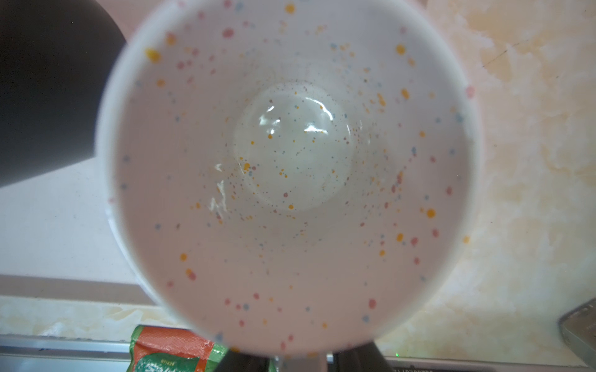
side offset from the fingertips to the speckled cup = left 6 millimetres
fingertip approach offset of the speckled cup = 62 millimetres
